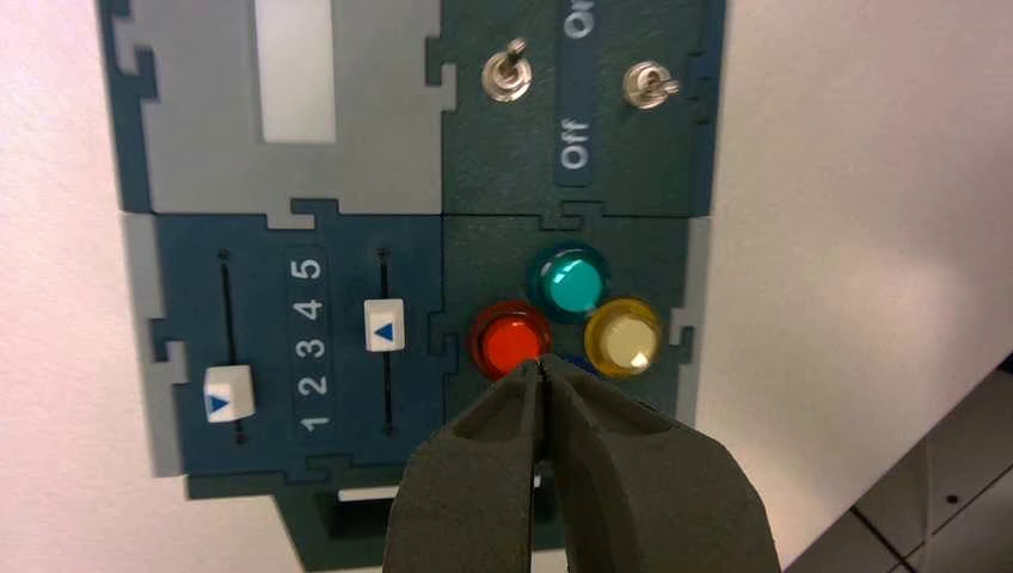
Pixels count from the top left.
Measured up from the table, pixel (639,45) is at 88 millimeters.
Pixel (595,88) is 88 millimeters above the table.
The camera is 284 millimeters above the table.
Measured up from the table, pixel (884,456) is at 0 millimeters.
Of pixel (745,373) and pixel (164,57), pixel (164,57) is higher.
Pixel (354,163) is 88 millimeters above the table.
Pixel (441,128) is 88 millimeters above the table.
